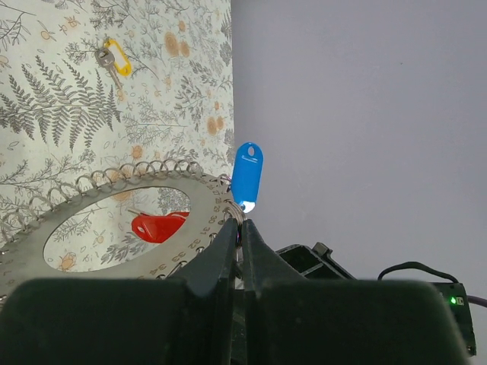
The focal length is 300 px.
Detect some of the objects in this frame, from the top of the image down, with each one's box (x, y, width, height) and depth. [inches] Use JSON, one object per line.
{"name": "yellow key tag", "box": [104, 39, 28, 37], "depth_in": 15.8}
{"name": "silver key", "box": [95, 48, 28, 42], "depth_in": 14.7}
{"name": "blue key tag", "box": [231, 142, 32, 71], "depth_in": 7.3}

